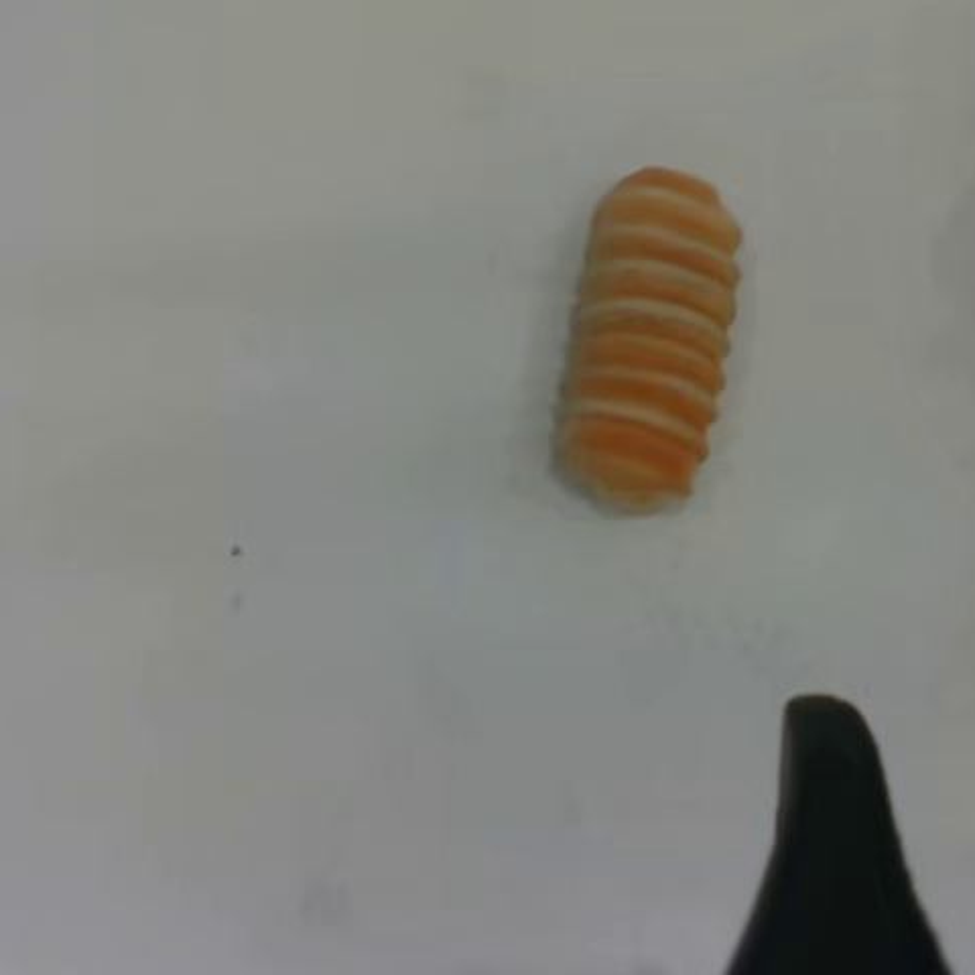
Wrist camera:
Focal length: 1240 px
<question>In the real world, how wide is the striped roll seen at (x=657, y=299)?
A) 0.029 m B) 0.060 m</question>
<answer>B</answer>
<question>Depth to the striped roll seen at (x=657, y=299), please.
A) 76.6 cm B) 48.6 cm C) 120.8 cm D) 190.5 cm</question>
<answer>B</answer>
